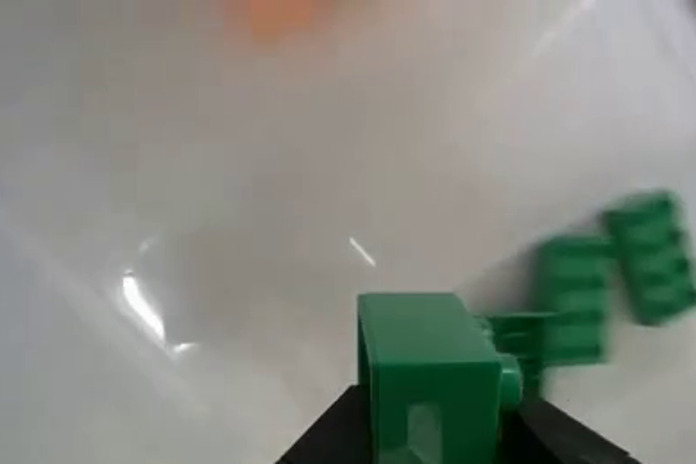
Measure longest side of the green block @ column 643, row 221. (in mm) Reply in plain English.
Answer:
Lengthwise, the green block @ column 643, row 221 comes in at around 62 millimeters.
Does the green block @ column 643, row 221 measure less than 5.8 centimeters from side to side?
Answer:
yes
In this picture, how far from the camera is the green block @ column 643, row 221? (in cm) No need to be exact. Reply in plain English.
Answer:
The z-distance from the camera to the green block @ column 643, row 221 is 28 centimeters.
